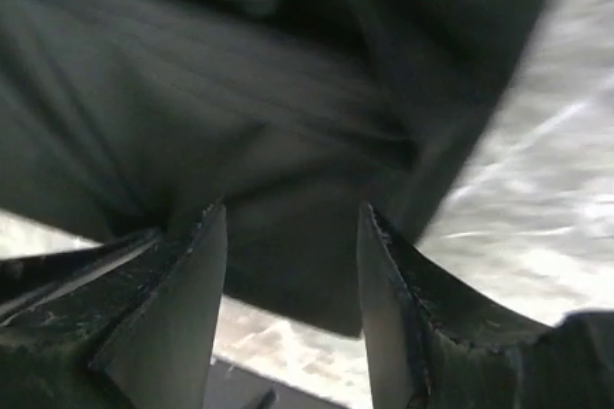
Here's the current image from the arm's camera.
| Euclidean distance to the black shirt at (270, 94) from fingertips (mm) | 56 |
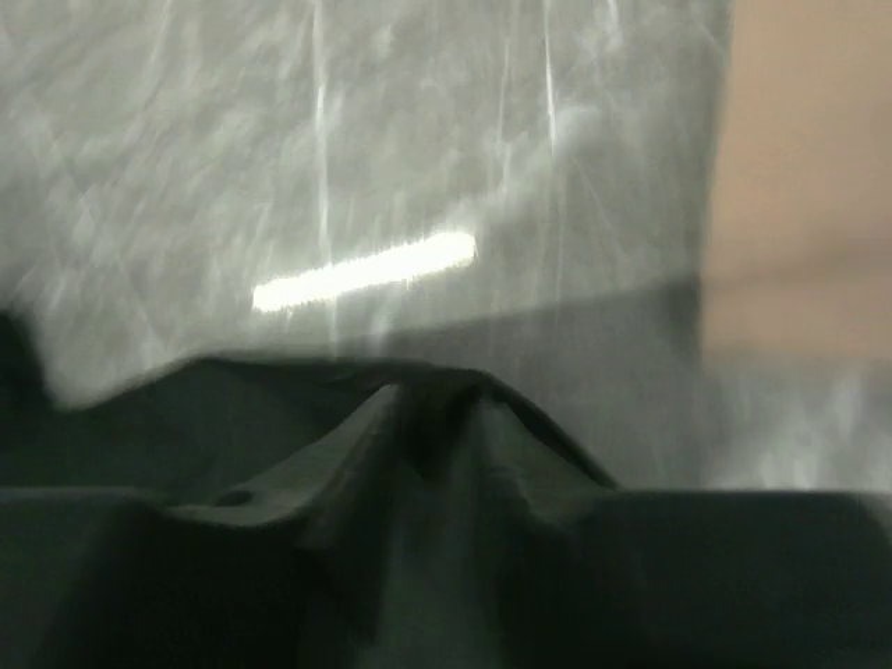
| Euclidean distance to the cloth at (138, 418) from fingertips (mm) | 282 |
